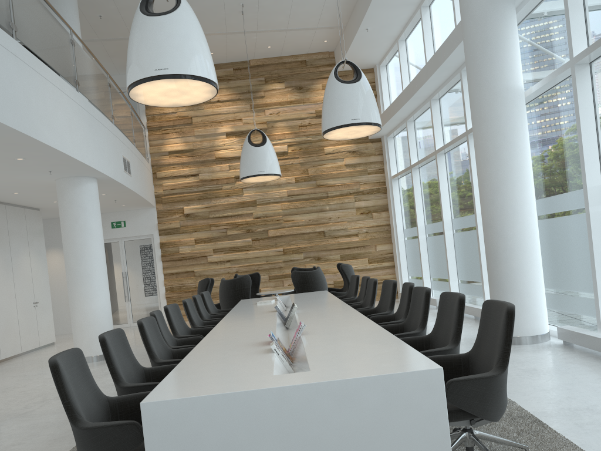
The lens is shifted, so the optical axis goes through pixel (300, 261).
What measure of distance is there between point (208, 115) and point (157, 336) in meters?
10.2

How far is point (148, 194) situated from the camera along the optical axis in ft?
41.5

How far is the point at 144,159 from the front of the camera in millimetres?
12681

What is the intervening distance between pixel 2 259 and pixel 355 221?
822 centimetres

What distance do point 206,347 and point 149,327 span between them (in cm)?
87

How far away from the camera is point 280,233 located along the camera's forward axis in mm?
13789

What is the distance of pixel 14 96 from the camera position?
580 cm

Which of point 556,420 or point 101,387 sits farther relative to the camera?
point 101,387

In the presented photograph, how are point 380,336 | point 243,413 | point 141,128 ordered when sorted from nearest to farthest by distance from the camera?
point 243,413 < point 380,336 < point 141,128

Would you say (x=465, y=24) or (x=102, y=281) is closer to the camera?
(x=465, y=24)

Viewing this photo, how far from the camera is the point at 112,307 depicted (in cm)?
1397

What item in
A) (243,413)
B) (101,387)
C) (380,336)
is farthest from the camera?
(101,387)

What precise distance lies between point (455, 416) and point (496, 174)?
14.3 ft

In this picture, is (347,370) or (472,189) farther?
(472,189)

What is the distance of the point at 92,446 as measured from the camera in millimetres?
2669

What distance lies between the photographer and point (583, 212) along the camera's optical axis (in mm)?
6073

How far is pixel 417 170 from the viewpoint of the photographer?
1198cm

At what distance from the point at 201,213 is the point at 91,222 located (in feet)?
17.0

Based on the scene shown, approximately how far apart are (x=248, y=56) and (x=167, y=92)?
363 inches

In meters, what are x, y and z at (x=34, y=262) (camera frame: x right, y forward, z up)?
(-5.79, 11.35, -0.03)

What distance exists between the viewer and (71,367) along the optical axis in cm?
293

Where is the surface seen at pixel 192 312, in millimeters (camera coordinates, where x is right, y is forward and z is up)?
(-1440, 6922, -672)

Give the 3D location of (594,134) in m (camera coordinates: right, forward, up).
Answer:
(3.20, 5.66, 1.38)
